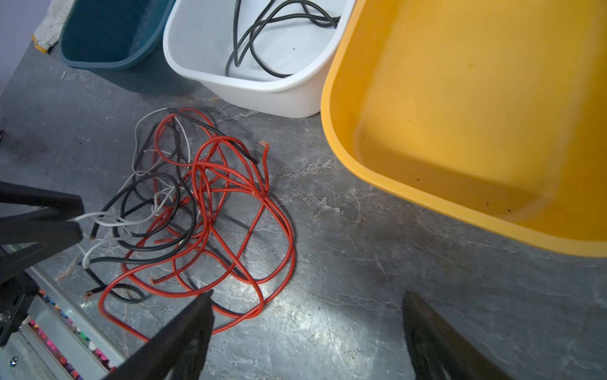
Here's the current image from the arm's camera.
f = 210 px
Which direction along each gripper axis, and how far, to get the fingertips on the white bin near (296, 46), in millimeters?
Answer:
8 left; 106 up; 196 forward
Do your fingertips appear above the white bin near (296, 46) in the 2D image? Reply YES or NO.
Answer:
NO.
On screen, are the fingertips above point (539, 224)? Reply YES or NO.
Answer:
NO.
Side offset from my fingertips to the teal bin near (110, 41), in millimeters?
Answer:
250 left
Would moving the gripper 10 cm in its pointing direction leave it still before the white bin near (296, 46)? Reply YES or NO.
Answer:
YES.
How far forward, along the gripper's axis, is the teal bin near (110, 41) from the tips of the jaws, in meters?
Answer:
0.263
